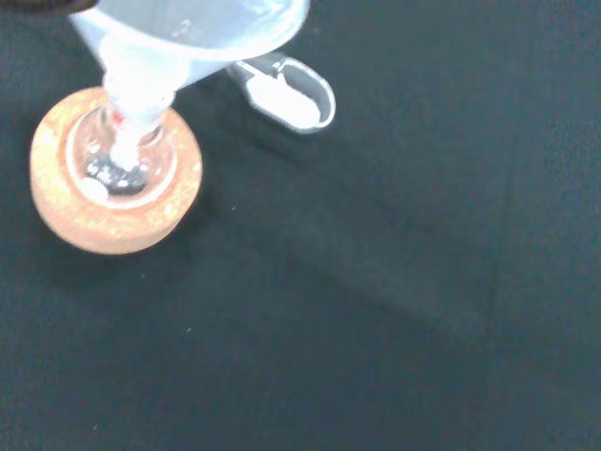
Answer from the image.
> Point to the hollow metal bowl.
Not in this picture.
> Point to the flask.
(x=121, y=162)
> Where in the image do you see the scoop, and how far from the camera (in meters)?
(x=286, y=90), 0.358m
